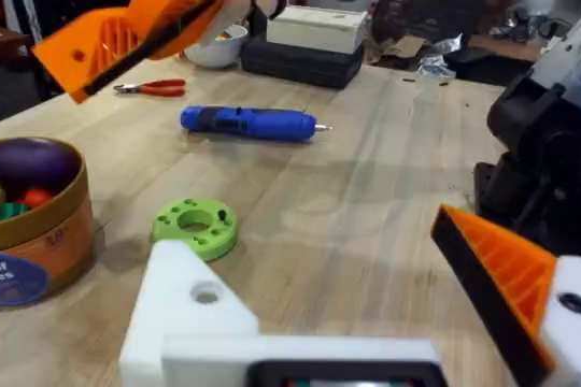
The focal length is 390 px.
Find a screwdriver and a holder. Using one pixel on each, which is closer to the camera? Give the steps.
Screwdriver: at (249, 122), depth ≈ 57.8 cm
Holder: at (168, 229), depth ≈ 39.6 cm
Comparison: 39.6 < 57.8
Closer: holder
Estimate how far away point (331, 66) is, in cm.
76.2
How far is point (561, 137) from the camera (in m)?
0.344
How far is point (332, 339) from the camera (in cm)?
10.8
